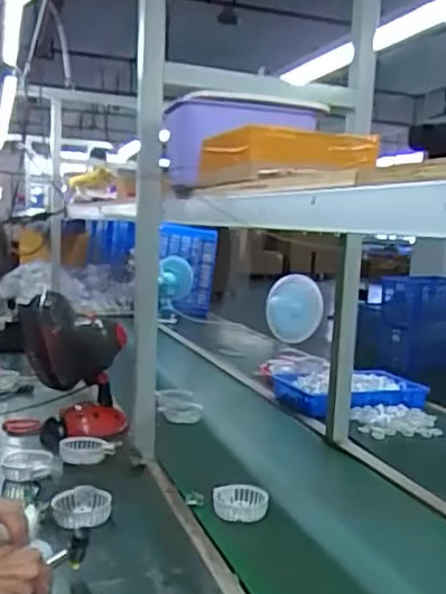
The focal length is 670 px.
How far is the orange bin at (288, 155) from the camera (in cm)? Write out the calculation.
Endpoints: (199, 159), (379, 139)
Real size ≈ 26.1 cm
Apparent size = √((379 − 199)² + (159 − 139)²) = 181 px
Depth = focal length × real size ÷ apparent size = 670 × 26.1 ÷ 181 = 96.6 cm
